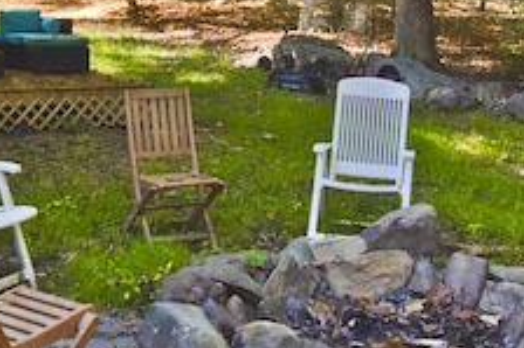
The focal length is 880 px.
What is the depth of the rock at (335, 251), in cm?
488.7
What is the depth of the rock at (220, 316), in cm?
423.0
